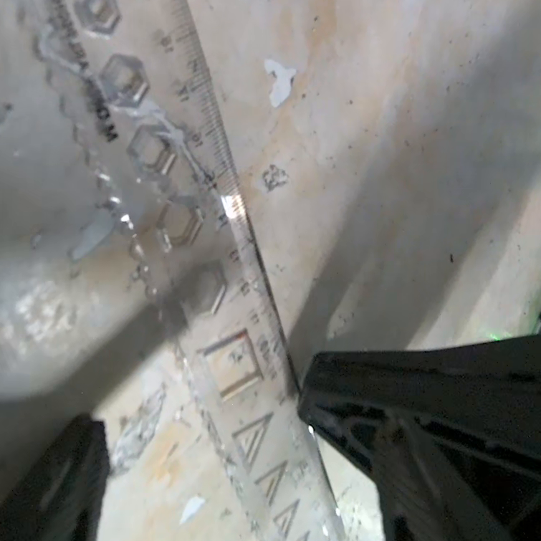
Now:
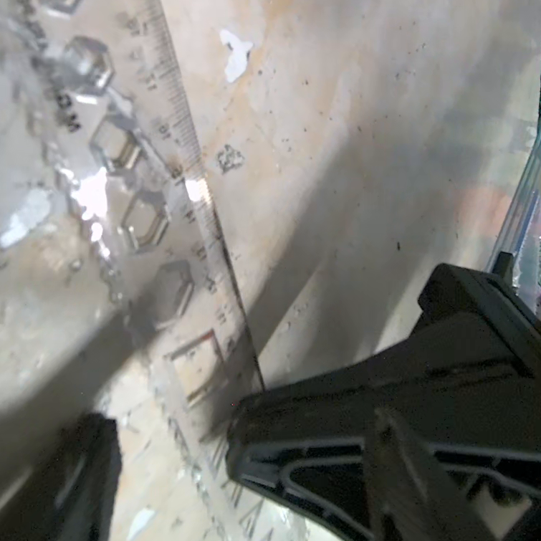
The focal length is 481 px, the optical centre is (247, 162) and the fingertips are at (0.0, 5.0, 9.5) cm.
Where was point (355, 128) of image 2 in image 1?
[403, 143]
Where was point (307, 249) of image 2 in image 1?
[352, 260]
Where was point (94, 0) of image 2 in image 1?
[130, 21]
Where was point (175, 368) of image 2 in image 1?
[208, 363]
